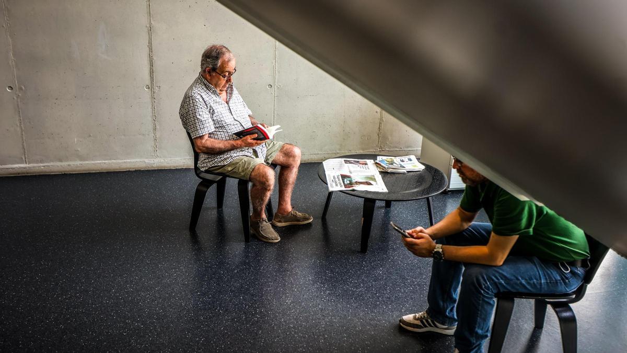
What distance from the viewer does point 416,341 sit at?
7.52 feet

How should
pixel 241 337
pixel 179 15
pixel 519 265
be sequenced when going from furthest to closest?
pixel 179 15 > pixel 241 337 > pixel 519 265

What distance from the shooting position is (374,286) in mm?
2750

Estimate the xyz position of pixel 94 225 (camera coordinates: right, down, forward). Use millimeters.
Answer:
(-1519, 340, 3400)

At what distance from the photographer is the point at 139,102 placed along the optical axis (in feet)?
14.2

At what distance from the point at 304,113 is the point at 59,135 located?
7.23 feet

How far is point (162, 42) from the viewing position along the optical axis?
13.9ft

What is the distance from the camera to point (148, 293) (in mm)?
2609

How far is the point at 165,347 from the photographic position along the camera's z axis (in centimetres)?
220

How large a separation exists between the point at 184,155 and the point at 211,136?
1556 mm

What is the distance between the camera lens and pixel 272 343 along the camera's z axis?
2.25m

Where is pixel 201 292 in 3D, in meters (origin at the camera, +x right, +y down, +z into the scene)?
(-0.60, 0.63, 2.64)

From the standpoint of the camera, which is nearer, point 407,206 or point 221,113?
point 221,113

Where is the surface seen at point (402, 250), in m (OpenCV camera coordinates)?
(0.58, 0.48, 3.20)

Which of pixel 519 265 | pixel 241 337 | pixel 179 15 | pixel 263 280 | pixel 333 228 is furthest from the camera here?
pixel 179 15

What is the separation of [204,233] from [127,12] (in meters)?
2.08

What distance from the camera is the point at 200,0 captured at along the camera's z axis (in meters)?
4.24

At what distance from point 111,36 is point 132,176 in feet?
3.96

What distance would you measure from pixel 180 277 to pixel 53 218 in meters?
1.32

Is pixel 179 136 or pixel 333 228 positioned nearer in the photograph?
pixel 333 228

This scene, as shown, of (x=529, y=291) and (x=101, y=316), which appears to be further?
(x=101, y=316)

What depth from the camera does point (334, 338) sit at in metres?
2.29

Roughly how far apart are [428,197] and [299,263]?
3.07ft
